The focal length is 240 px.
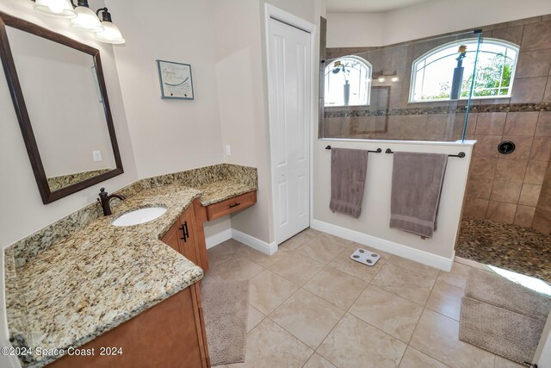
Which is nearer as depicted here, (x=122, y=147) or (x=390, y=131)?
(x=122, y=147)

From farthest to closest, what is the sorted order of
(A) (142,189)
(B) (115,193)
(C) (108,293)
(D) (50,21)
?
(A) (142,189), (B) (115,193), (D) (50,21), (C) (108,293)

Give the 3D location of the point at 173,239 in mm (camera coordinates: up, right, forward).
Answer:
(-373, -692, 1603)

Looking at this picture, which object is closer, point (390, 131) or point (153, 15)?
point (153, 15)

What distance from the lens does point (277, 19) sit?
7.18 ft

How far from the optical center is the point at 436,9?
3123mm

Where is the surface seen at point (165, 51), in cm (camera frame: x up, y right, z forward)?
(120, -99, 214)

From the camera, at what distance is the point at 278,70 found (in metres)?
2.29

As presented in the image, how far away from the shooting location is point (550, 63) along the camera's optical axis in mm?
2605

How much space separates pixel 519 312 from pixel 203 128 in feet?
10.1

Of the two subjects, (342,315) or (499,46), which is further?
(499,46)

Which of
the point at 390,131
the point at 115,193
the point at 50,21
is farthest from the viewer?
the point at 390,131

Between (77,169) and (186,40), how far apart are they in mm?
1546

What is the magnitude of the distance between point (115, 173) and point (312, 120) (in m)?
2.07

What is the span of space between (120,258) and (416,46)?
312 cm

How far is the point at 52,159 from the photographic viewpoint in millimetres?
1284

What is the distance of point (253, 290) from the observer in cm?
210

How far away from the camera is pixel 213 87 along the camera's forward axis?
2.54 meters

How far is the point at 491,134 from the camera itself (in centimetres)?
306

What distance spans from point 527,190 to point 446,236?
182cm

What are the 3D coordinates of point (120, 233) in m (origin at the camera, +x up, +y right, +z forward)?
(-0.28, -0.88, 1.35)

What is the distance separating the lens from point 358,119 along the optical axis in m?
2.90

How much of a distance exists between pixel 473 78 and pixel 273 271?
2.48 m
